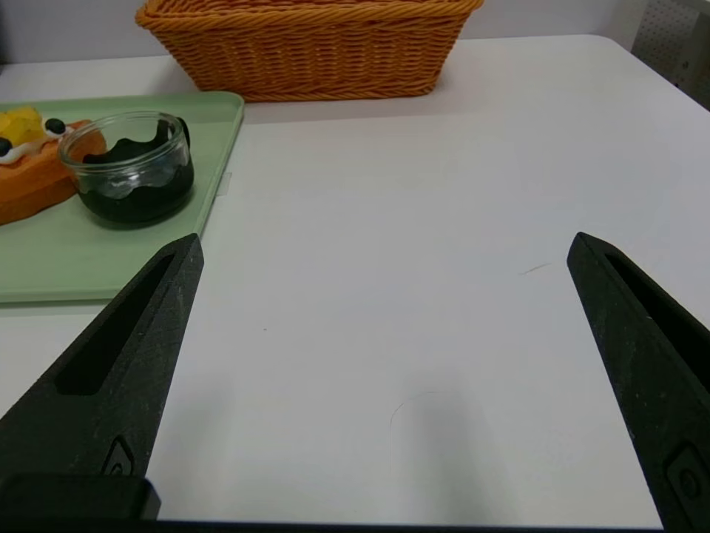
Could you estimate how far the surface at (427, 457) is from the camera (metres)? The camera is 0.19 metres from the surface at (427, 457).
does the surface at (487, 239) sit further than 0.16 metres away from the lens Yes
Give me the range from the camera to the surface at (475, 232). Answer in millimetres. Looks like 300 millimetres.
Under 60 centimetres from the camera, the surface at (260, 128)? Yes
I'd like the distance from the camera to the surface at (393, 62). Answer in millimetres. It's roughly 425 millimetres from the lens.
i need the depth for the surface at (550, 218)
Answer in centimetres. Its depth is about 31 centimetres.
